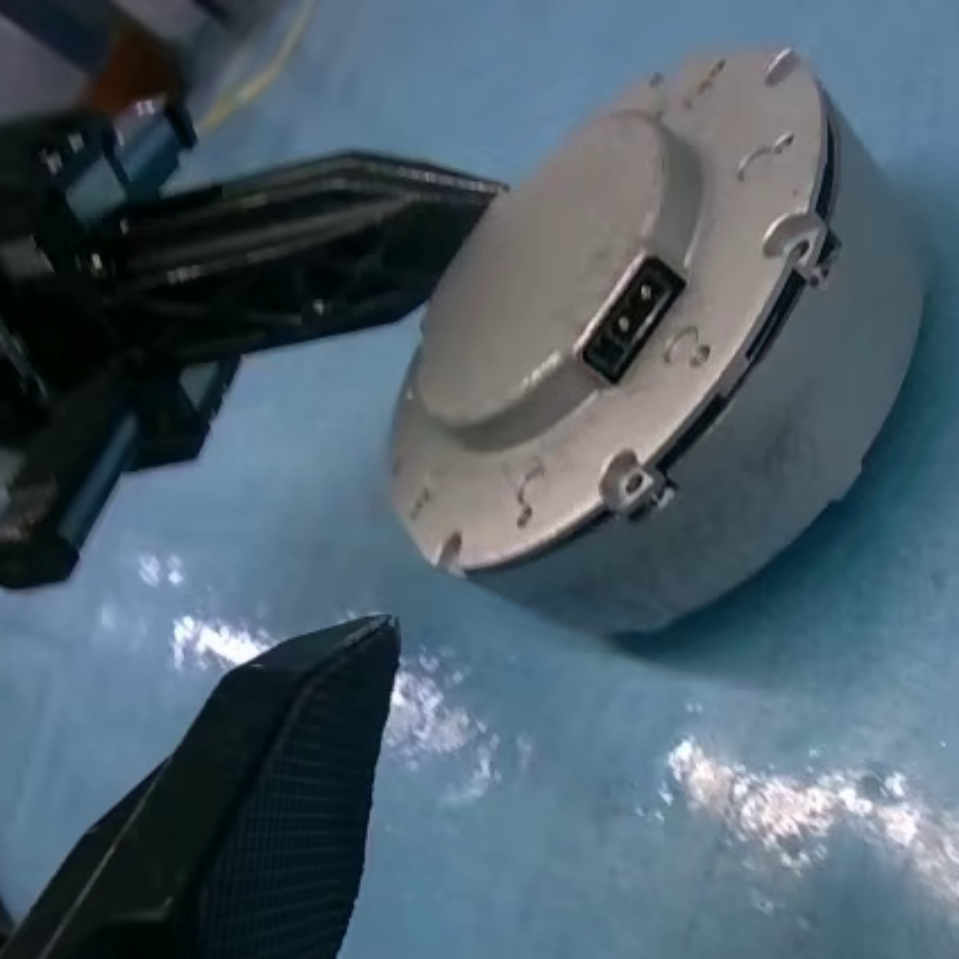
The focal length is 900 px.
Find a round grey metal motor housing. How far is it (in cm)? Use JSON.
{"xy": [658, 372], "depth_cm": 12.4}
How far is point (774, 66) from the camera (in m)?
0.136
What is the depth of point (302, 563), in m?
0.277
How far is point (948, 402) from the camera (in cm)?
14.4
